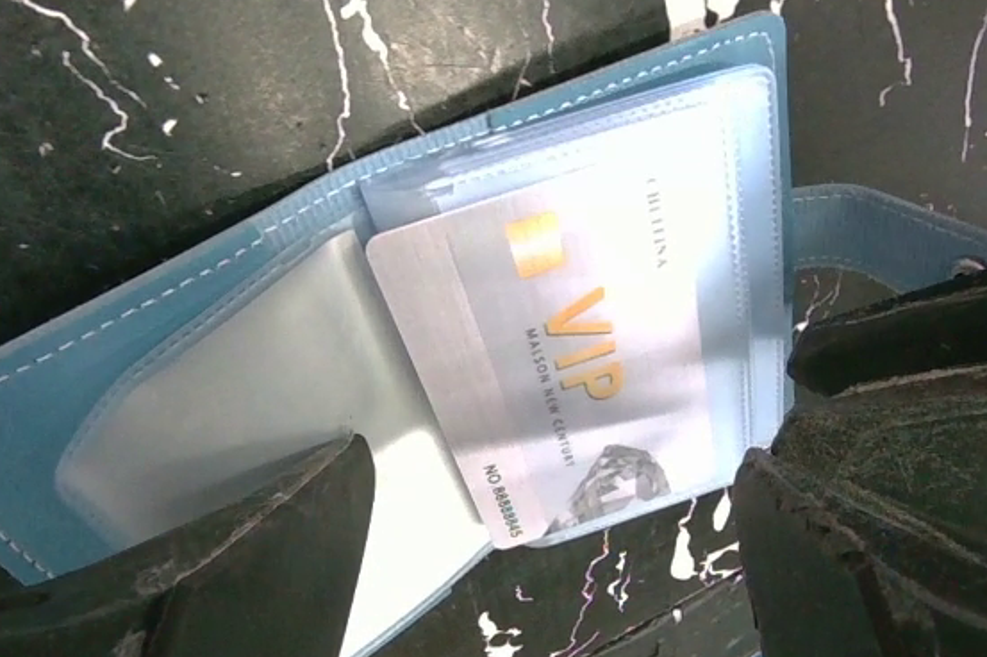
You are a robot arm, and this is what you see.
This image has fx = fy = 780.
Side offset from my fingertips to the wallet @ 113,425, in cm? 6.6 cm to the left
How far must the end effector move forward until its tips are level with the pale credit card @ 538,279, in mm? 20 mm
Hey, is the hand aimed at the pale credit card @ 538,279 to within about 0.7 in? No
